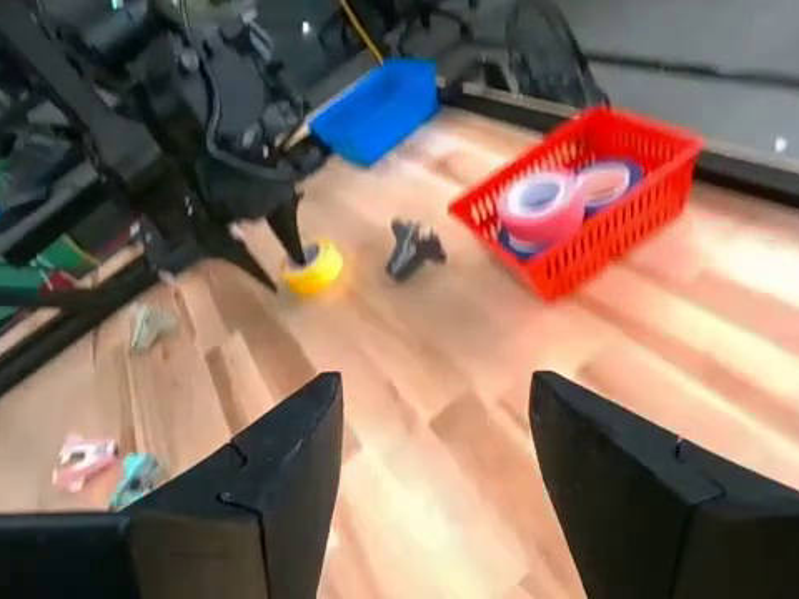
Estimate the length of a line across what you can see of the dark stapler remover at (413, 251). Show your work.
Physical size: about 4.8 cm
Edge pixels: (392, 249), (444, 255)
Size in the image = sqrt((444 - 392)^2 + (255 - 249)^2) = 52 px
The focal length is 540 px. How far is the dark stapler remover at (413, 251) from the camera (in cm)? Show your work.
Depth = focal length * physical size / size in the image = 540 * 4.8 / 52 = 49.8 cm
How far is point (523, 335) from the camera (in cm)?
38.4
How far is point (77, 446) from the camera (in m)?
0.491
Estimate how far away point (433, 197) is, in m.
0.561
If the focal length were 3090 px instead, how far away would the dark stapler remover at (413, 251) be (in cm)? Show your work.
Depth = focal length * physical size / size in the image = 3090 * 4.8 / 52 = 285.2 cm
